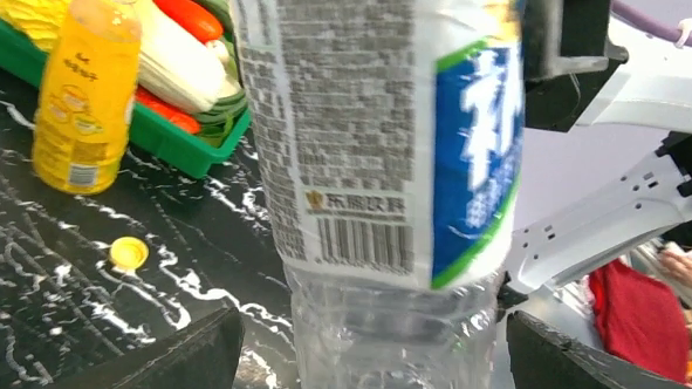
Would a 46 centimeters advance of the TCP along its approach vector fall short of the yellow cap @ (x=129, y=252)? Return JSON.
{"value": false}
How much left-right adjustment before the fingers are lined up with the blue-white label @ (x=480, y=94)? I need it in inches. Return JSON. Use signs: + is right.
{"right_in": 0.8}
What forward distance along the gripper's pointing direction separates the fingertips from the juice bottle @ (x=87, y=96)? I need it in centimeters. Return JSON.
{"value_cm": 24.1}
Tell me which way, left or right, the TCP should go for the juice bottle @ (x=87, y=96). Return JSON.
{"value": "left"}
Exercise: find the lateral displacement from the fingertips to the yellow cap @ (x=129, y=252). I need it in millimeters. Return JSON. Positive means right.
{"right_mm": -235}
